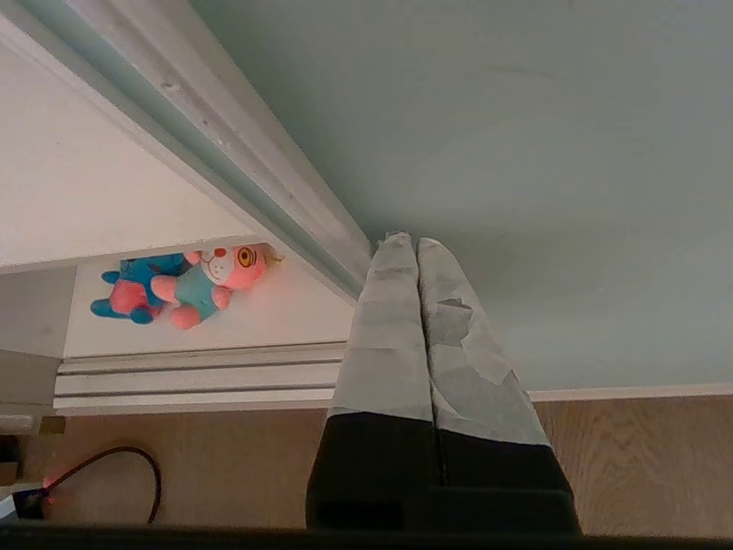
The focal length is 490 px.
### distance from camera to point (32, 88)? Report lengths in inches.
It's about 19.5 inches away.

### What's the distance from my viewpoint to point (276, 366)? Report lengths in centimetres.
Looks like 85.9 centimetres.

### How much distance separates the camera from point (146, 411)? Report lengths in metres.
Roughly 0.921 metres from the viewpoint.

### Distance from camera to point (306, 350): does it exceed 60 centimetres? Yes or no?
yes

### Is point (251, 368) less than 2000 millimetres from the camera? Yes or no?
yes

